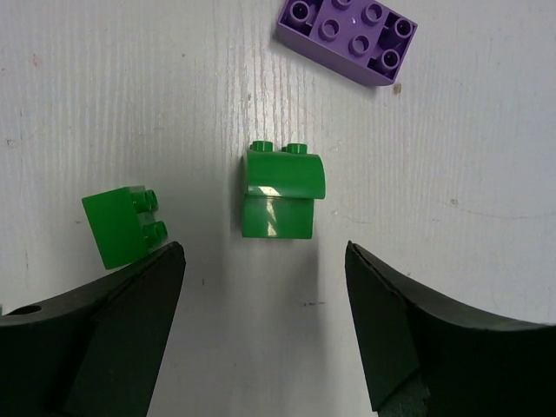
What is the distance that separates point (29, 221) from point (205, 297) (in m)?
0.094

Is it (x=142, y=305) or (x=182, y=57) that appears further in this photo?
(x=182, y=57)

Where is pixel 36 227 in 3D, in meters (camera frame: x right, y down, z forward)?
(-0.119, 0.007, 0.165)

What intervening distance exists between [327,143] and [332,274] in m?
0.072

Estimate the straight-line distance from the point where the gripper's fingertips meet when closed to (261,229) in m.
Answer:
0.010

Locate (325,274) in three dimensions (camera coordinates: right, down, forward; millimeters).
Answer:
(26, 34, 191)

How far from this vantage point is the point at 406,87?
0.187m

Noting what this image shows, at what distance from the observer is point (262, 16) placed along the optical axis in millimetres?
171

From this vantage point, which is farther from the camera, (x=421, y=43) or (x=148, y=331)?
(x=421, y=43)

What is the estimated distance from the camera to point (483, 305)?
0.686ft

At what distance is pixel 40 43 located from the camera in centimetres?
15.7

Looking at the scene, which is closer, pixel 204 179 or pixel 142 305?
pixel 142 305

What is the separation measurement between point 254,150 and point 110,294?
0.084 meters

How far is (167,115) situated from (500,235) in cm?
20.5

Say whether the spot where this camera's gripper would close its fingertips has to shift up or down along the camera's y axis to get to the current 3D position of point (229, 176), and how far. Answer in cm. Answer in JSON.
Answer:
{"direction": "up", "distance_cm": 3.6}

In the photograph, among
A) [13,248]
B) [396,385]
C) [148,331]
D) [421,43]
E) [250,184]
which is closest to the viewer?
[396,385]

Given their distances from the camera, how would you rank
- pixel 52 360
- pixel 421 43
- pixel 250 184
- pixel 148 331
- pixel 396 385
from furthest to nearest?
pixel 421 43 → pixel 250 184 → pixel 148 331 → pixel 396 385 → pixel 52 360

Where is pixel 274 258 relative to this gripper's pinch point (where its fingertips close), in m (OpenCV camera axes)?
(0.004, 0.008, 0.036)

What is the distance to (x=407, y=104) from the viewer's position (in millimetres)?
188

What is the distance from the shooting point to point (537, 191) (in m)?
0.206

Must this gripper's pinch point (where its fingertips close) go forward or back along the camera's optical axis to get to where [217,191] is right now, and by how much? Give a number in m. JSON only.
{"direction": "forward", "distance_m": 0.027}

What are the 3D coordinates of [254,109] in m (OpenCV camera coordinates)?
(-0.012, -0.054, 0.176)

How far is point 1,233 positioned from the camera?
16.3 centimetres

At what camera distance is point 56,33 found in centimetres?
15.8

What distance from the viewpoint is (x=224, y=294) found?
0.183m

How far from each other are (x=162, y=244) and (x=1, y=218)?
7.7cm

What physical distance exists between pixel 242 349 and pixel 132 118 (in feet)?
0.441
